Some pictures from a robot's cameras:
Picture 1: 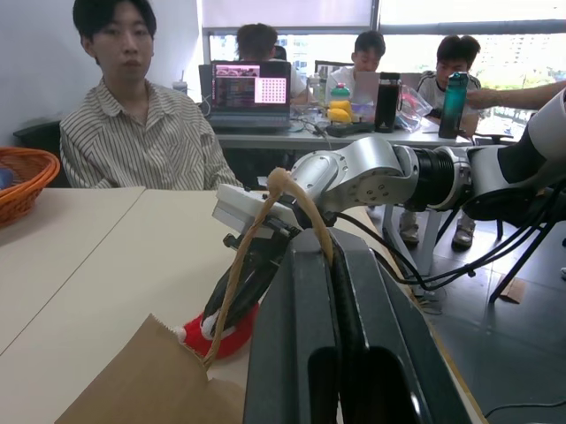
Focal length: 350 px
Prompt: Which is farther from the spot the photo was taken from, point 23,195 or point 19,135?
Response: Point 19,135.

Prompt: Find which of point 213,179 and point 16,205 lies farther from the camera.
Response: Point 213,179.

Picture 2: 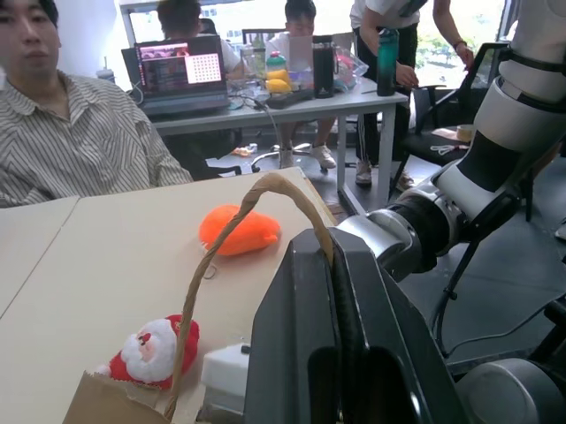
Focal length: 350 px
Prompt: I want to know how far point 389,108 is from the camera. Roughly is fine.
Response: Approximately 125 cm.

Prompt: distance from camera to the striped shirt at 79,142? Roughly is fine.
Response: Approximately 87 cm.

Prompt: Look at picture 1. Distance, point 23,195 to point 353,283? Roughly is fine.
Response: Approximately 62 cm.

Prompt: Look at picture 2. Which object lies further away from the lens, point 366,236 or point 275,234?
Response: Point 275,234.

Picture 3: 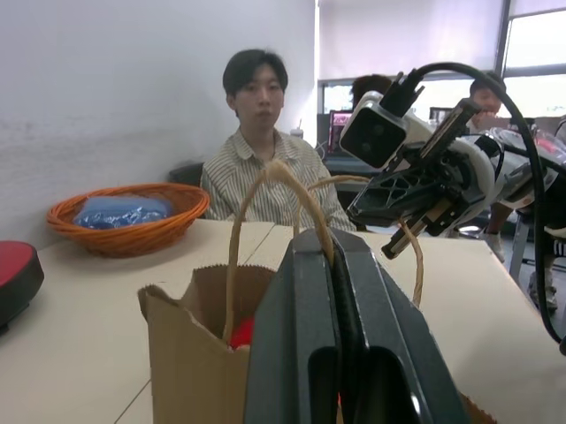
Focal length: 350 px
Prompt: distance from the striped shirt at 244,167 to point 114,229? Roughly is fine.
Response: Approximately 48 cm.

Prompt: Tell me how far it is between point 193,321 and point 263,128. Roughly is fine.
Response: Approximately 89 cm.

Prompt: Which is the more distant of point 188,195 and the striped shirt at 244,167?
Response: The striped shirt at 244,167.

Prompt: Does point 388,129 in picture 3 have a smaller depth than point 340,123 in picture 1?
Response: Yes.

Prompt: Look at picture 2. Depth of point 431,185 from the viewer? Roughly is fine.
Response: Approximately 33 cm.

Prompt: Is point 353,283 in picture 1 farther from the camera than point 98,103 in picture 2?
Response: No.

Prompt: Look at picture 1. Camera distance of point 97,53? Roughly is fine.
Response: Approximately 85 cm.

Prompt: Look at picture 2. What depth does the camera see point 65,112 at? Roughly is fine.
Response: Approximately 87 cm.

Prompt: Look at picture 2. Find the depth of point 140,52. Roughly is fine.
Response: Approximately 124 cm.

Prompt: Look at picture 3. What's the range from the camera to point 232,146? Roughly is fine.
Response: Approximately 103 cm.

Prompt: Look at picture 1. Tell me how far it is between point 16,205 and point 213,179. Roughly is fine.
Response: Approximately 59 cm.

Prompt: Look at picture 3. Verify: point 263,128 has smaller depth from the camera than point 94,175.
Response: No.

